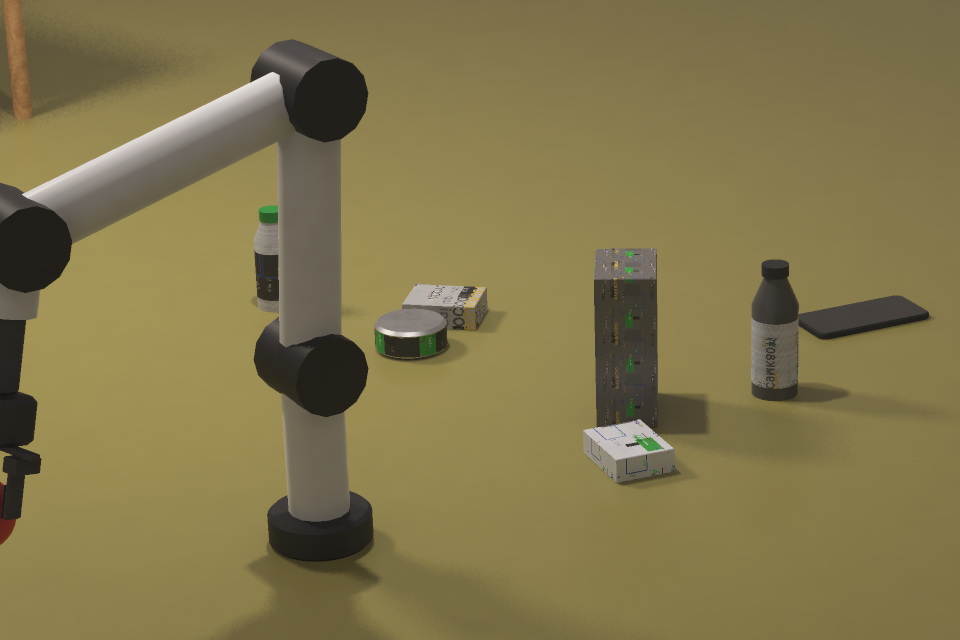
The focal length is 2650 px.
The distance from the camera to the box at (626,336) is 2.85 meters.
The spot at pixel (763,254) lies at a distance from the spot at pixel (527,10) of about 1.30 meters.
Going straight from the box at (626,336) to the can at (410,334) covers 0.33 meters.
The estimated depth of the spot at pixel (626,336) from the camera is 2.85 meters.
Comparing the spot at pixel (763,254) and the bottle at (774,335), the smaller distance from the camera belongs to the bottle at (774,335).
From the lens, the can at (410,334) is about 3.08 meters away.
